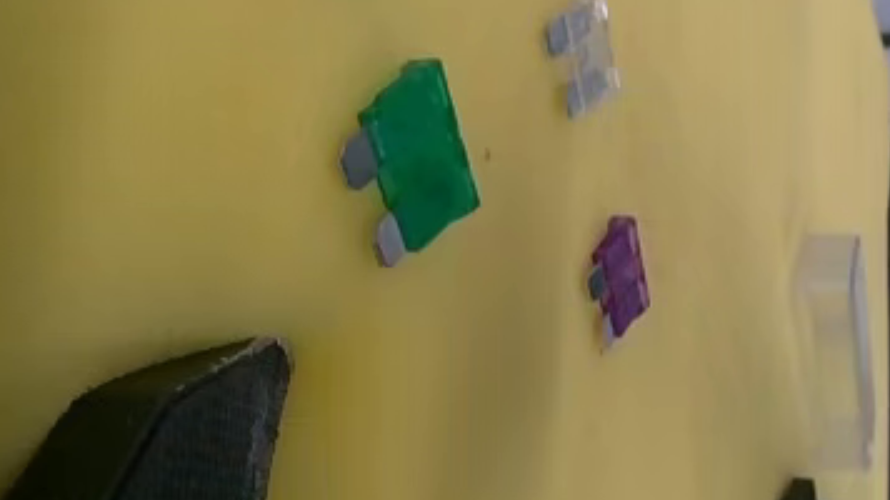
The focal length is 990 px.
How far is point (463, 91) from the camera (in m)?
0.130
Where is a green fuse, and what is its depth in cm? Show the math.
Position in the image: (408, 148)
Edges: (384, 87), (427, 244)
Size in pixels = √((427 − 384)² + (244 − 87)²) = 163 px
Physical size ≈ 1.9 cm
Depth = focal length × physical size ÷ size in pixels = 990 × 1.9 ÷ 163 = 11.5 cm
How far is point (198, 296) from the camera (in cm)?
8.5
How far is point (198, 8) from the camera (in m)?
0.087
